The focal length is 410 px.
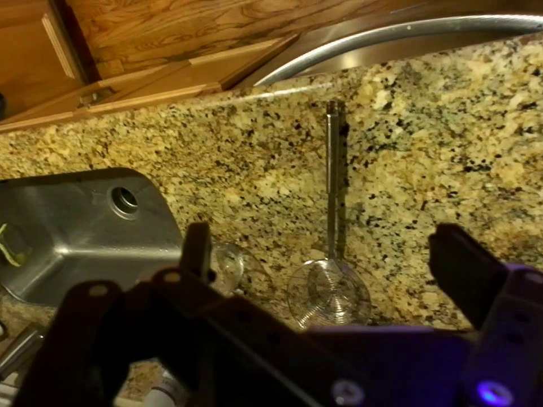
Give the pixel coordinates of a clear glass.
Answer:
(227, 265)

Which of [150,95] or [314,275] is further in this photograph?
[150,95]

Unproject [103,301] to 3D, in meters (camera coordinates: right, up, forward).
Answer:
(-0.042, -0.024, 0.100)

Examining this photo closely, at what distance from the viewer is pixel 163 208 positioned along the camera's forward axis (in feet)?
3.636

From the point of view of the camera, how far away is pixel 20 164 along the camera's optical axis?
2.763ft

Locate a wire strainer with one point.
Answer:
(329, 293)

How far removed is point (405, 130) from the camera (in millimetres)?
548

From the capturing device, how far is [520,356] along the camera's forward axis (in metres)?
0.081

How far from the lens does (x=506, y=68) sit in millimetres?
479

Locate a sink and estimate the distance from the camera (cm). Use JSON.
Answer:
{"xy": [108, 238], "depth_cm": 124.5}

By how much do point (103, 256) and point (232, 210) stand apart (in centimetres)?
71.9

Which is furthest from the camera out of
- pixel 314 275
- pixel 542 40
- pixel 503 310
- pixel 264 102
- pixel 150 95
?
pixel 150 95

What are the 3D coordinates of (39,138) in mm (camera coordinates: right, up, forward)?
(-454, 127, 785)

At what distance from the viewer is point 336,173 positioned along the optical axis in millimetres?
595

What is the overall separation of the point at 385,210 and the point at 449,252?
0.474 metres

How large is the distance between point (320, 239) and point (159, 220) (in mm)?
598

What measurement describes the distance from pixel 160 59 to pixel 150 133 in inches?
44.14

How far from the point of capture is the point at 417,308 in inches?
26.92

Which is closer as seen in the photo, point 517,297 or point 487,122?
point 517,297

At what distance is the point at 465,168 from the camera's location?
0.549 metres
